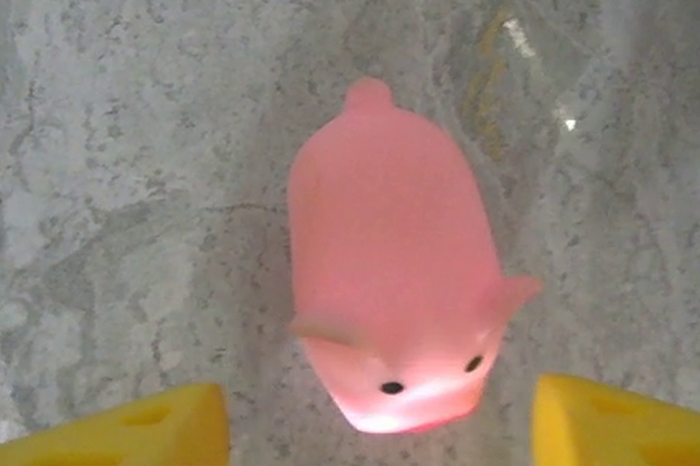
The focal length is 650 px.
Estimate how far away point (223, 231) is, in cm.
10.9
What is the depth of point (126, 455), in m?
0.070
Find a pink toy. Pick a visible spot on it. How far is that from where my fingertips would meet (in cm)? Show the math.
Where the fingertips would meet: at (380, 410), depth ≈ 9.3 cm
Pink toy: at (406, 302), depth ≈ 7.7 cm
Ahead = object depth - fingertip depth = 7.7 - 9.3 = -1.6 cm
Right of the fingertips ≈ 0.3 cm
Down from the fingertips ≈ -1.9 cm
Straight-line distance = √(ahead² + right² + down²) = √((-1.6)² + 0.3² + (-1.9)²) = 2.5 cm
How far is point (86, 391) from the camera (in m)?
0.099
